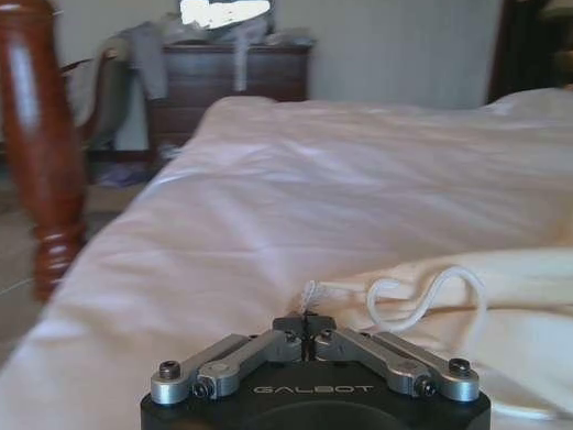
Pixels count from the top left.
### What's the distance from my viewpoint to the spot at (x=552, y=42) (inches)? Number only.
130.0

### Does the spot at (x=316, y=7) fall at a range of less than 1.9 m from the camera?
No.

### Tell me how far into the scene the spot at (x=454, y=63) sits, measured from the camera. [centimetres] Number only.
359.8

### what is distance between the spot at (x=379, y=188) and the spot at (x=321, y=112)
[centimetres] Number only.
85.3

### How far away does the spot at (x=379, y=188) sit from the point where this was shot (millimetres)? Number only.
522

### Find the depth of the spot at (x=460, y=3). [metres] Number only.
3.461

